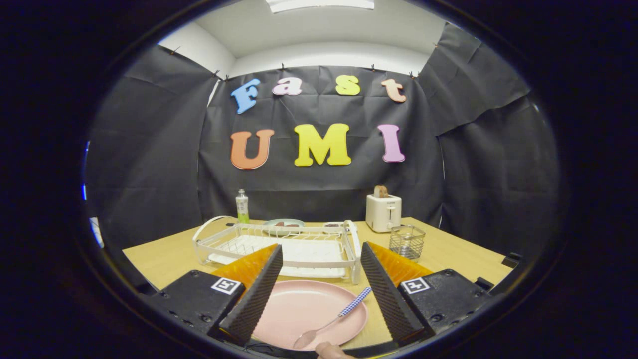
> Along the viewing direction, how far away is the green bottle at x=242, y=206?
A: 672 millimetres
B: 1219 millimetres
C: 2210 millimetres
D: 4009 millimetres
A: 672 millimetres
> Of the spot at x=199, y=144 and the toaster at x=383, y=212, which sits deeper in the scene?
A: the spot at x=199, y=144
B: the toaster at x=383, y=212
A: the spot at x=199, y=144
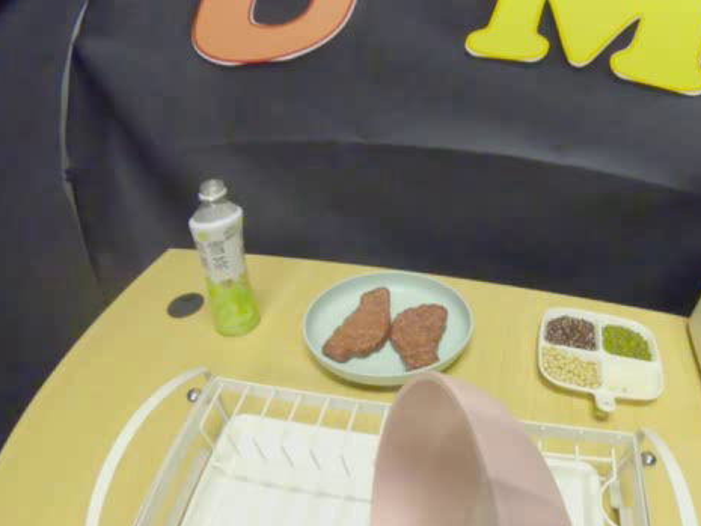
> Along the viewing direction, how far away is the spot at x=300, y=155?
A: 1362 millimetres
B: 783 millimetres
B: 783 millimetres
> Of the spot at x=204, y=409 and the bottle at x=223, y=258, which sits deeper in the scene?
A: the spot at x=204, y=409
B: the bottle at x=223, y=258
B: the bottle at x=223, y=258
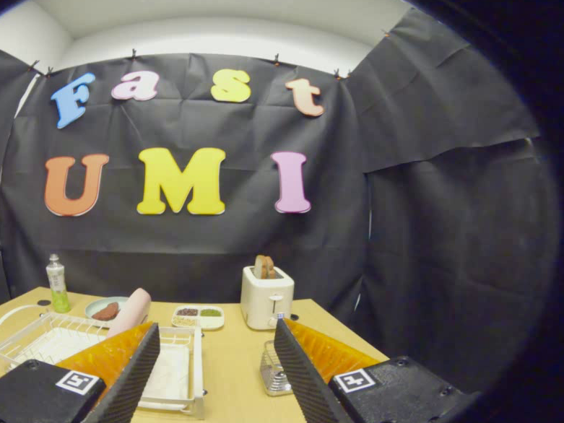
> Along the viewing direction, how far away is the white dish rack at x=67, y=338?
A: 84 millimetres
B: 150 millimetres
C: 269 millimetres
C: 269 millimetres
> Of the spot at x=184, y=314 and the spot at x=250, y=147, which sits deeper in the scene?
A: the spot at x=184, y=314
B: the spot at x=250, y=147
B: the spot at x=250, y=147
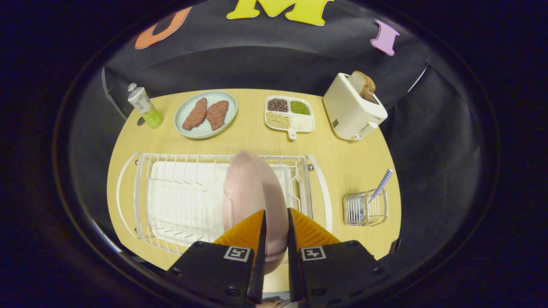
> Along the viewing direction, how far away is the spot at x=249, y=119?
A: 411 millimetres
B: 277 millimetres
A: 411 millimetres
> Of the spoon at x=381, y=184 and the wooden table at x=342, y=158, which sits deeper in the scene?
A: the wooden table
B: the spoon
A: the wooden table
